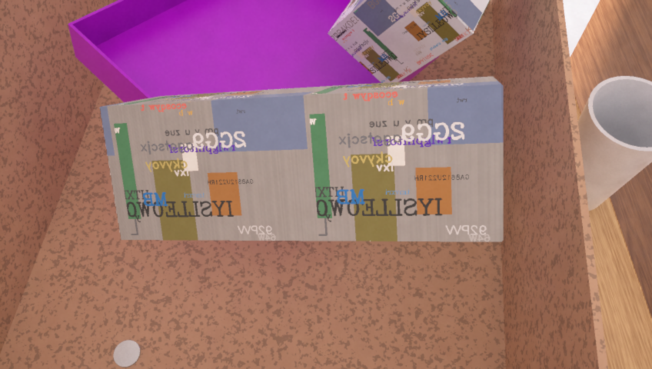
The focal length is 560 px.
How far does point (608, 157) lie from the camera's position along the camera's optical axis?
1.343 feet

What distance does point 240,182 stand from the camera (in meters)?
0.301

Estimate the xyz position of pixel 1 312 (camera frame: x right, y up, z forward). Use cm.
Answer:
(-25.3, -10.0, 44.0)

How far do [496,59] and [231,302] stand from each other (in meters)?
0.348

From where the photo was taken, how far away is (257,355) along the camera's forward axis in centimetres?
43.8

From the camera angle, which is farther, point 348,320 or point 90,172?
point 90,172

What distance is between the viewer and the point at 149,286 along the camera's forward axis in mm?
467

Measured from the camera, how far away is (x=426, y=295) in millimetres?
458

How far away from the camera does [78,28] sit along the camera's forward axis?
0.425 meters

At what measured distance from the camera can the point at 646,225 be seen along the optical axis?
0.828 meters

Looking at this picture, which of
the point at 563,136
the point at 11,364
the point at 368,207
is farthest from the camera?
the point at 11,364

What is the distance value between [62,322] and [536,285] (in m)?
0.363

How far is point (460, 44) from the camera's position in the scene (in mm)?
586

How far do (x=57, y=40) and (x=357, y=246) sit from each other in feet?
1.022

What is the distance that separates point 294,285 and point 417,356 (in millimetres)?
112

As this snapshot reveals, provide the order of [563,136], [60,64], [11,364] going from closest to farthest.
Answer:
[563,136] < [11,364] < [60,64]

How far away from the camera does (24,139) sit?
17.73 inches

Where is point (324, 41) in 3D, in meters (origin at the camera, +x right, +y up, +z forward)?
(-0.001, 0.129, 0.509)

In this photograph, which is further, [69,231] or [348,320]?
[69,231]

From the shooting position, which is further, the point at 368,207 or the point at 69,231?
the point at 69,231

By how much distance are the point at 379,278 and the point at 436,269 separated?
0.158 feet

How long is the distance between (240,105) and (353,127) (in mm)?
60

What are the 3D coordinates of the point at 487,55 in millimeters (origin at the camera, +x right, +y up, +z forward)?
(166, 132, 578)
